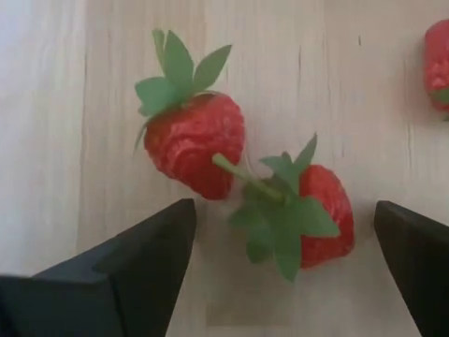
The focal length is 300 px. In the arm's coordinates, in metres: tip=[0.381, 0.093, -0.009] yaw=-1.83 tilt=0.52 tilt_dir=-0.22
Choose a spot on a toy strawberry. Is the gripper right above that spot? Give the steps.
Toy strawberry: at (293, 214)
Spot straight below the gripper: (289, 219)
Gap right in the picture ≈ -0.001 m
Gap up in the picture ≈ 0.002 m
Picture right, in the arm's axes = (cos(yaw), sin(yaw)) = (cos(-1.83), sin(-1.83)) = (-0.256, -0.967)
Picture up, in the arm's axes = (-sin(yaw), cos(yaw)) = (0.967, -0.256)
Move = gap right · picture right + gap up · picture up = -0.001 · (-0.256, -0.967) + 0.002 · (0.967, -0.256) = (0.002, 0.000) m
Goal = tip + move = (0.381, 0.093) + (0.002, 0.000) = (0.383, 0.093) m
Distance to move = √(0.002² + 0.000²) = 0.002 m
Lined up (within 0.02 m)? 0.002 < 0.02, so yes
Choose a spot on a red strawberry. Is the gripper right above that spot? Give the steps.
Red strawberry: at (320, 182)
Spot straight below the gripper: (289, 219)
Gap right in the picture ≈ 0.007 m
Gap up in the picture ≈ 0.011 m
Picture right, in the arm's axes = (cos(yaw), sin(yaw)) = (cos(-1.83), sin(-1.83)) = (-0.256, -0.967)
Picture up, in the arm's axes = (-sin(yaw), cos(yaw)) = (0.967, -0.256)
Move = gap right · picture right + gap up · picture up = 0.007 · (-0.256, -0.967) + 0.011 · (0.967, -0.256) = (0.009, -0.010) m
Goal = tip + move = (0.381, 0.093) + (0.009, -0.010) = (0.390, 0.083) m
Distance to move = √(0.009² + (-0.010)²) = 0.013 m
Lined up (within 0.02 m)? 0.013 < 0.02, so yes
